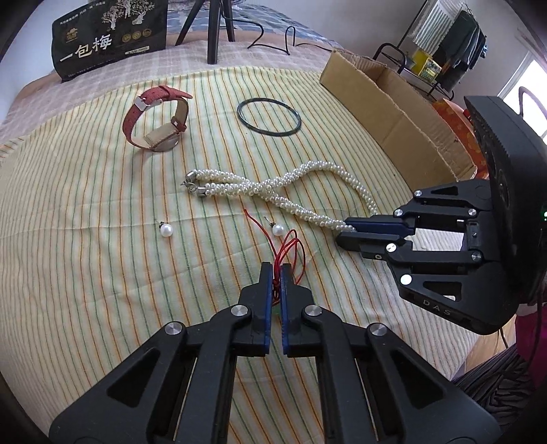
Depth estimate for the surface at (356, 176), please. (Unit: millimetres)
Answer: Approximately 198 mm.
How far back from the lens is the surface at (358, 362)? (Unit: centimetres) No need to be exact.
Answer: Approximately 6 cm.
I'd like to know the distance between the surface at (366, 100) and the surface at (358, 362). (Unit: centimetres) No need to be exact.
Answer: Approximately 27 cm.
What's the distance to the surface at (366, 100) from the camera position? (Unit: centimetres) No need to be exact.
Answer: Approximately 22 cm.
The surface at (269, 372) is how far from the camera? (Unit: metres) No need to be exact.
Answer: Approximately 0.11 m.
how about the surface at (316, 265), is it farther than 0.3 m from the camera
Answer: No.
